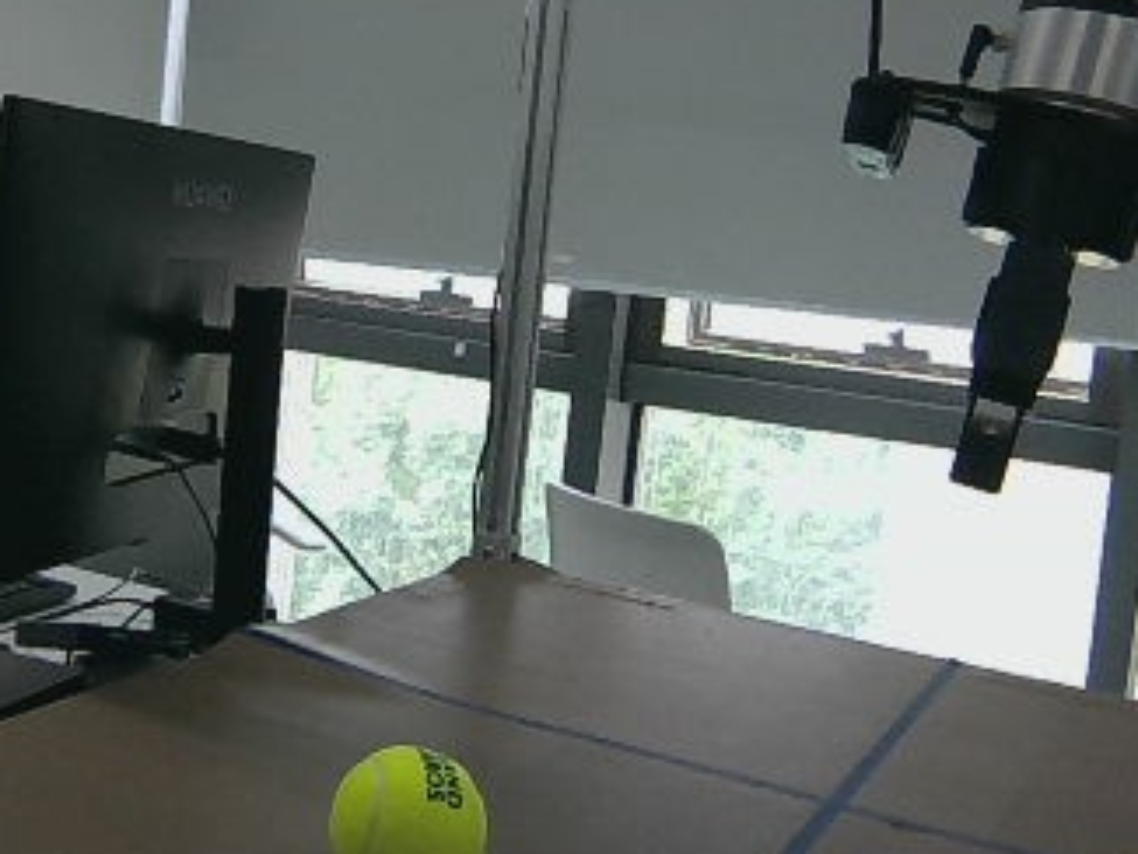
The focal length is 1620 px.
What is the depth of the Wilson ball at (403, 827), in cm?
69.4
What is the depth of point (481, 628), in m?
1.19
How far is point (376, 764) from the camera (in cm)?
71.1
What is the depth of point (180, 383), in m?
1.26
